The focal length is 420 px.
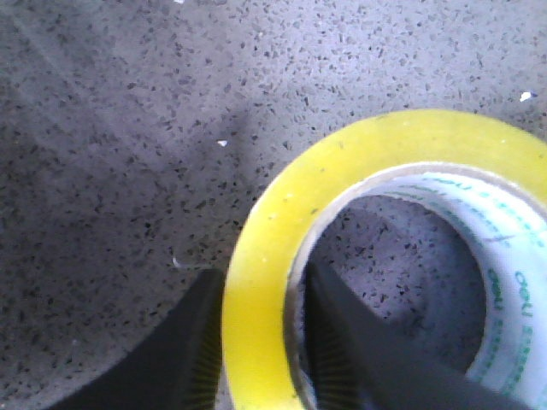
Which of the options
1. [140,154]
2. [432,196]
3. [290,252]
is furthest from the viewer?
[140,154]

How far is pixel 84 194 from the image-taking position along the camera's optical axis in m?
0.16

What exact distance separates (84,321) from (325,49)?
138 mm

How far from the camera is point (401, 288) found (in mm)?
157

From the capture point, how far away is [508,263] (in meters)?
0.13

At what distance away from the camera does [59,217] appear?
0.15m

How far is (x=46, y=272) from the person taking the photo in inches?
5.94

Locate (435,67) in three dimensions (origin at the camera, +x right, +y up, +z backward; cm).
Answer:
(6.6, 4.8, -17.2)

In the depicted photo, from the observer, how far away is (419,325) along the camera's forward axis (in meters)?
0.15

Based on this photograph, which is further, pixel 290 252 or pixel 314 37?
pixel 314 37

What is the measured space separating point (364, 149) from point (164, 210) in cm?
8.6

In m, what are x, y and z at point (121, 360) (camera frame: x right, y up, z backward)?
(-0.025, -0.029, -0.069)

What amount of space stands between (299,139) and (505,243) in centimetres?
7.9

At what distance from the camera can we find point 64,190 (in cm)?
15.6

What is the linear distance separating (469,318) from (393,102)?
0.09 m

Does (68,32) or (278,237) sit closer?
(278,237)

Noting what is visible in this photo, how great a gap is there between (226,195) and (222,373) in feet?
0.20

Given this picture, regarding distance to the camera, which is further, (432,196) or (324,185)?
(432,196)

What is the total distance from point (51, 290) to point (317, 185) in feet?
0.36

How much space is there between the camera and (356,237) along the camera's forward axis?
159mm

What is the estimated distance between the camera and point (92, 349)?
5.83 inches

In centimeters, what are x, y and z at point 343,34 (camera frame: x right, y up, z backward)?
(2.8, 6.2, -17.3)

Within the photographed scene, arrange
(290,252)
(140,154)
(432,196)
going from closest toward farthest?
1. (290,252)
2. (432,196)
3. (140,154)
